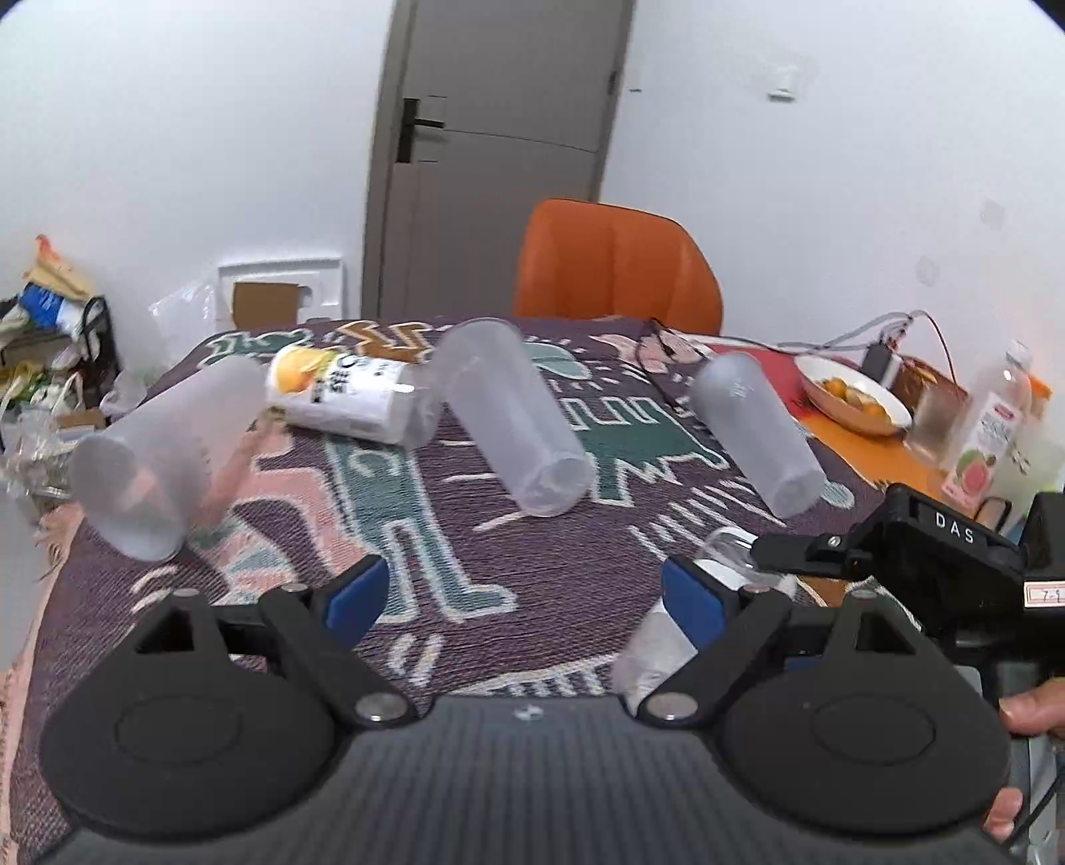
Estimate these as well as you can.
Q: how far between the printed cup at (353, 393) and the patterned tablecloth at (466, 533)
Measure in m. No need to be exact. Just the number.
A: 0.13
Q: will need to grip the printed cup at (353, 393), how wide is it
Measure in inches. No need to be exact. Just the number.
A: 2
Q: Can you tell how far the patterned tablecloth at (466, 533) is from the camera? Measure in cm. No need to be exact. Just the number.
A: 30
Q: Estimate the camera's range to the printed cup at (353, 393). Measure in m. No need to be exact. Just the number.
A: 0.33
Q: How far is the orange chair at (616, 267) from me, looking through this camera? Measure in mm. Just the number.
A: 945
